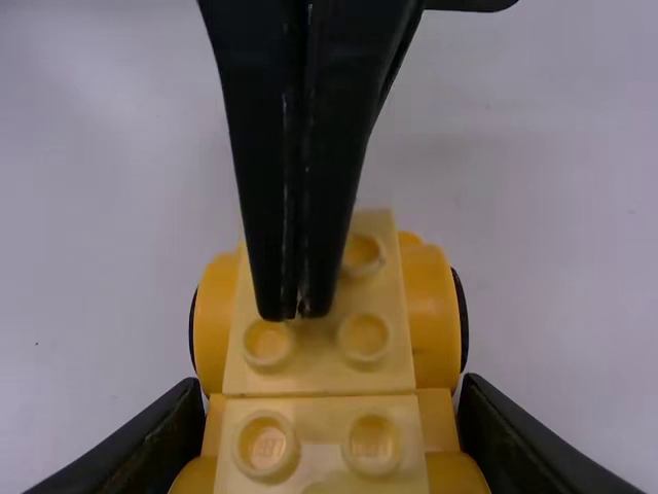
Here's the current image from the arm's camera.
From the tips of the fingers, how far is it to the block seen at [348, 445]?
About 35mm.

